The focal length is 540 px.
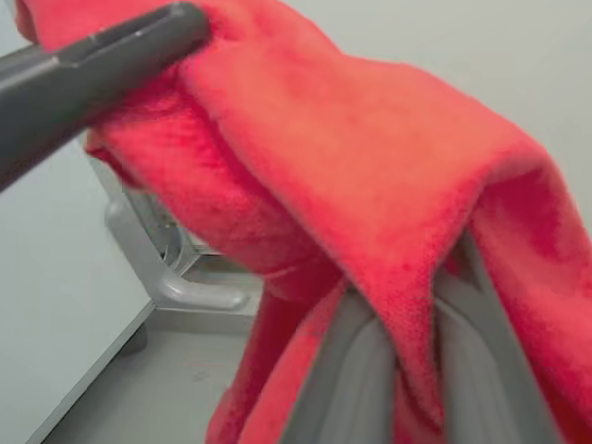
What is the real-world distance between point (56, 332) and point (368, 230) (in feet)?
2.398

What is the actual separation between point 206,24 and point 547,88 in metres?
0.539

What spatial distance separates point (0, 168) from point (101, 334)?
28.25 inches

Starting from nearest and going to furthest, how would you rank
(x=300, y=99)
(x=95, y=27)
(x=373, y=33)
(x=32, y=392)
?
(x=300, y=99) < (x=95, y=27) < (x=373, y=33) < (x=32, y=392)

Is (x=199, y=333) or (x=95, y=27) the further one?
(x=199, y=333)

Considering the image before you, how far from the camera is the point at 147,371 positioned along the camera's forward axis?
0.883 m

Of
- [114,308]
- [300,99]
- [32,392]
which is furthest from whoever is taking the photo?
[114,308]

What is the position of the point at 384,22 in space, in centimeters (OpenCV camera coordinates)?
(10.3, -23.5, 60.2)

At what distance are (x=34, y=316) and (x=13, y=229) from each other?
10.9 cm

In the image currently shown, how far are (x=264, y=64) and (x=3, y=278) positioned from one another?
63.9cm

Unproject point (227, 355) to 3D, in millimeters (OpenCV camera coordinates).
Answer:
(-95, 196, 849)

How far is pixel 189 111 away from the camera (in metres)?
0.137

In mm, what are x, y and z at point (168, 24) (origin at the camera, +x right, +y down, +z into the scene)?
(-32, -49, 137)

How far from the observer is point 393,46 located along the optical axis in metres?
0.616

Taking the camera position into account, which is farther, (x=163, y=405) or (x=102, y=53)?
(x=163, y=405)

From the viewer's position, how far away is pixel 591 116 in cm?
56.6

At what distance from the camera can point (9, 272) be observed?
2.237 ft

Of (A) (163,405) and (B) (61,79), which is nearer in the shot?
(B) (61,79)

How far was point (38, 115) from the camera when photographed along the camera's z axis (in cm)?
12.8

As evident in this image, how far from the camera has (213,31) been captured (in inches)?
5.73

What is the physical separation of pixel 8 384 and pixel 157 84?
65.6 cm

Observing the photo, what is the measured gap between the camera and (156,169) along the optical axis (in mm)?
129

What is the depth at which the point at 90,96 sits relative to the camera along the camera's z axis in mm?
132
